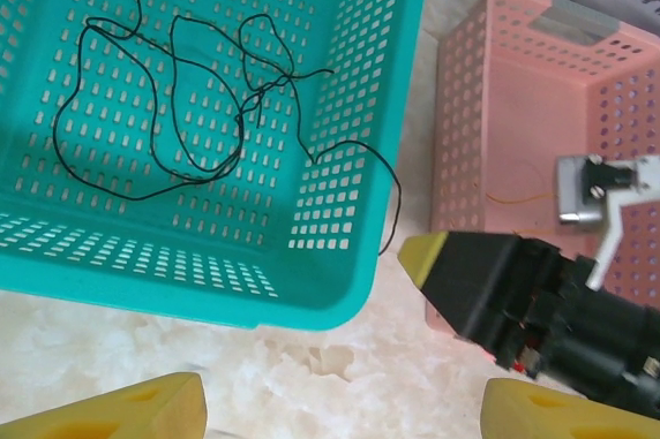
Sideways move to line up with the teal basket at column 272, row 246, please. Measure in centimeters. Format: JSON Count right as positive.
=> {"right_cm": -5.5}
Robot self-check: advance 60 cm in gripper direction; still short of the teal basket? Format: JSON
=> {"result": false}
